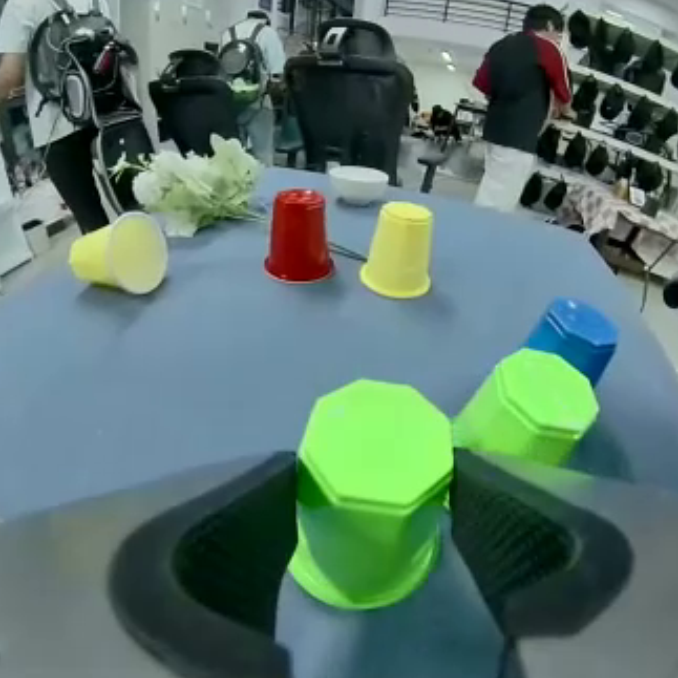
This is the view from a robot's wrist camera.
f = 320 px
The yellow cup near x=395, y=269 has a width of 6 cm.
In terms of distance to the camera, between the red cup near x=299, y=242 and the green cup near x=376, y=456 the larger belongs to the red cup.
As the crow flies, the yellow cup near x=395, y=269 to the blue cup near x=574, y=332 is 17 cm.
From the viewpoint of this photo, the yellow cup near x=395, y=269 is 30 cm away.
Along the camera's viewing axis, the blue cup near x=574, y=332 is 16 cm out.
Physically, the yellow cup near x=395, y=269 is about 9 cm in length.
